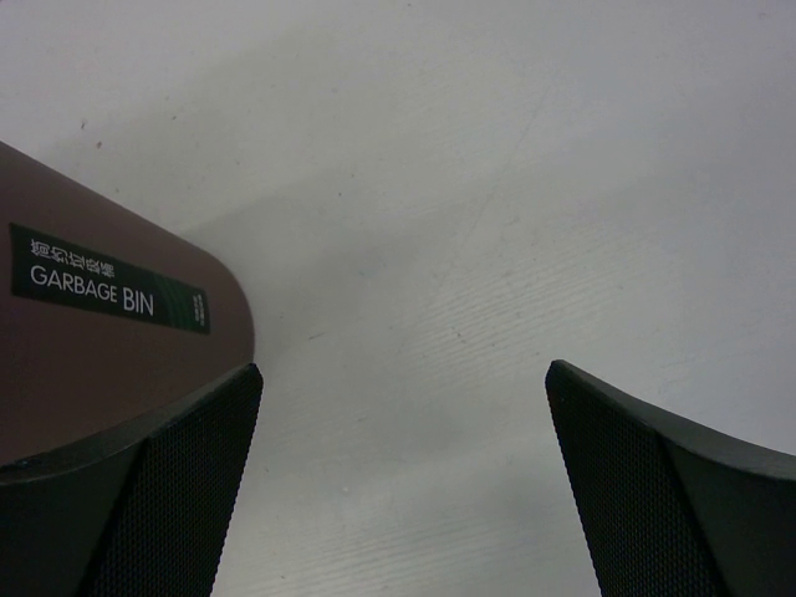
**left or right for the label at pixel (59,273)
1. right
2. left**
2

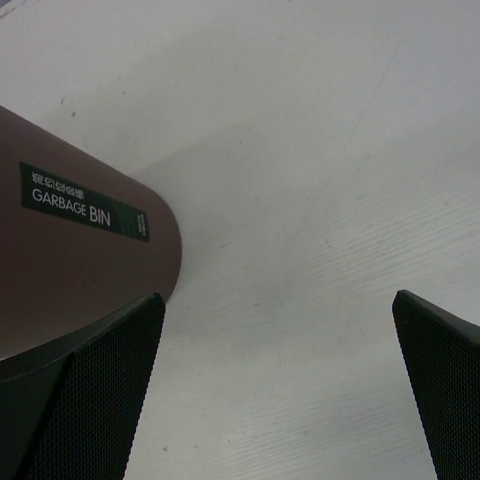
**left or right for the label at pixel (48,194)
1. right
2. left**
2

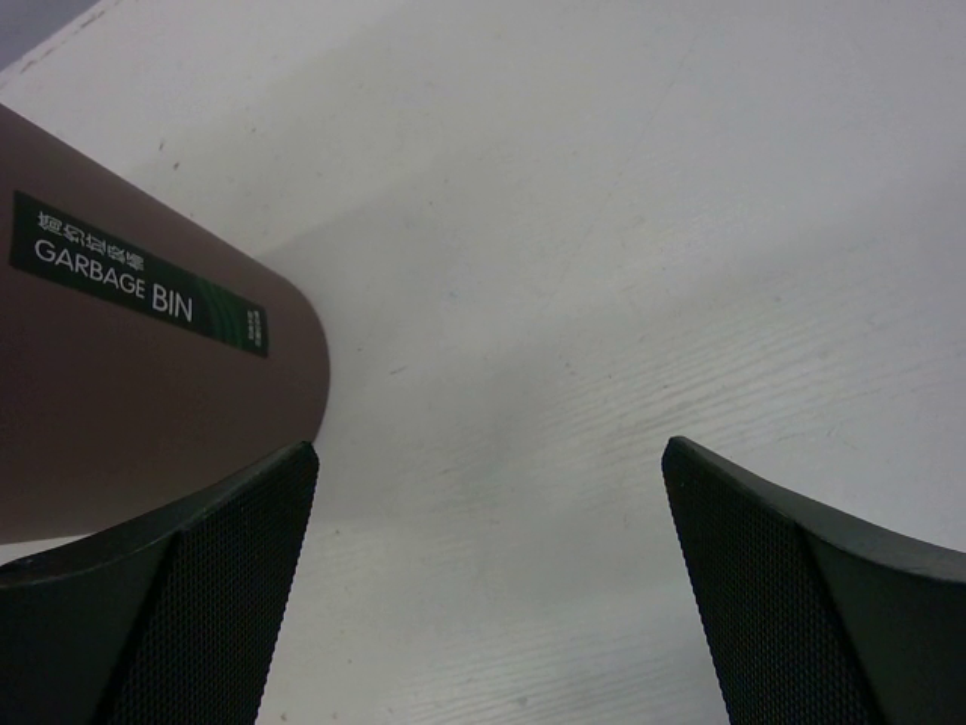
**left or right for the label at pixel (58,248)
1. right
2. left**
2

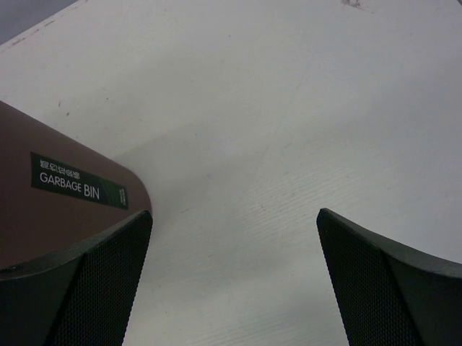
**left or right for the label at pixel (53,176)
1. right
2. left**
2

